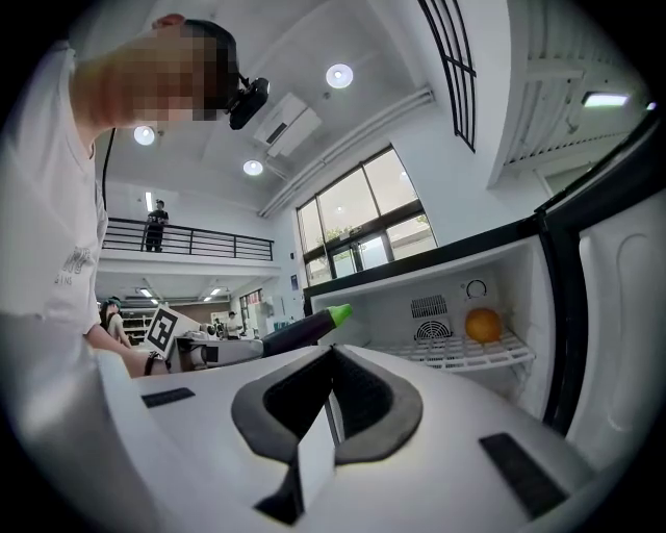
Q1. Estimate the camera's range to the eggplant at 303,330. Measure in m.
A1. 0.18

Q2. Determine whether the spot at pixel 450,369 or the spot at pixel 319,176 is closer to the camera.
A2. spot at pixel 450,369

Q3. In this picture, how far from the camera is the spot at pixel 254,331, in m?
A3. 4.64

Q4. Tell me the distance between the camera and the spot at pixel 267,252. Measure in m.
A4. 4.95

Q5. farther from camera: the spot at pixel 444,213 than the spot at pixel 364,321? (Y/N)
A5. Y

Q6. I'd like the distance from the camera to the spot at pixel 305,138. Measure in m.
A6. 3.40

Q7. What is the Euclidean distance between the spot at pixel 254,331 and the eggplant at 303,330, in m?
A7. 5.53

